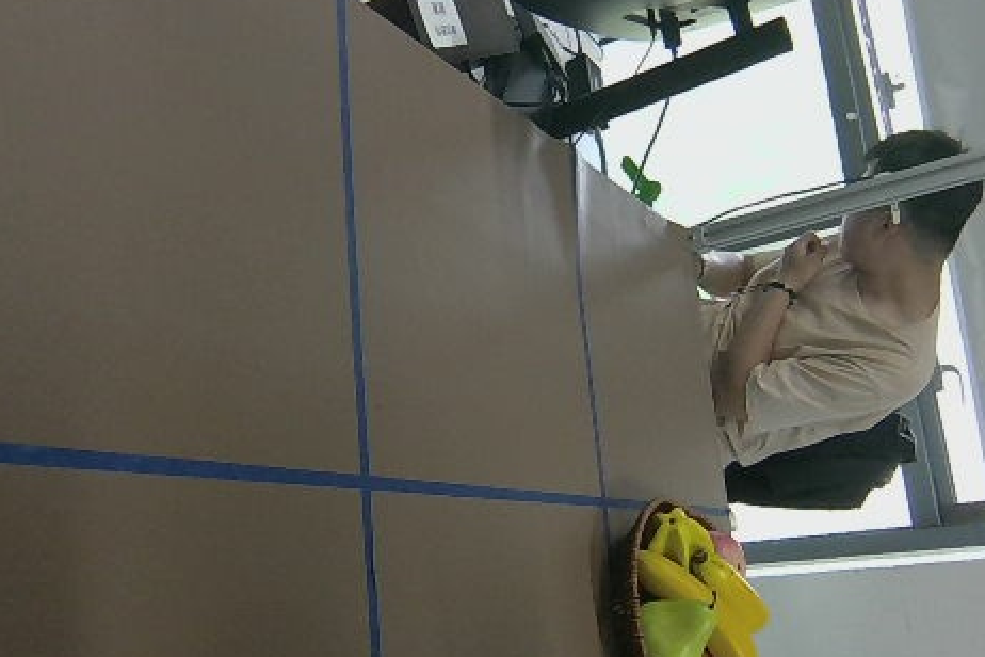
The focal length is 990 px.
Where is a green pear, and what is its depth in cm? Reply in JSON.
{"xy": [674, 626], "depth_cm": 94.7}
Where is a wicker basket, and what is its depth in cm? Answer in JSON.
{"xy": [623, 557], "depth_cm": 101.2}
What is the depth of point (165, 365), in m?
0.57
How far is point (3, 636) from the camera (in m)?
0.46
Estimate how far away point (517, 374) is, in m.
0.92
